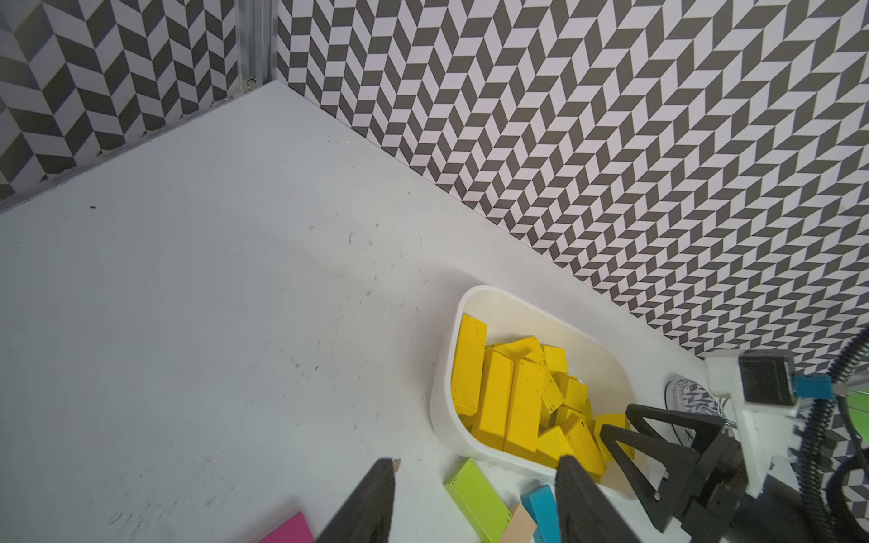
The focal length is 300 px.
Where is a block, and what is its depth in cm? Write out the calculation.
Location: (472, 492)
Endpoints: (463, 513), (495, 491)
Apparent size = sqrt((495 - 463)^2 + (513 - 491)^2) = 39 px
Physical size ≈ 3.4 cm
Depth = focal length * physical size / apparent size = 300 * 3.4 / 39 = 26.2 cm
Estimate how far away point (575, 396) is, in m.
0.352
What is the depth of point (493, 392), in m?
0.302
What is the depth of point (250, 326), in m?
0.262
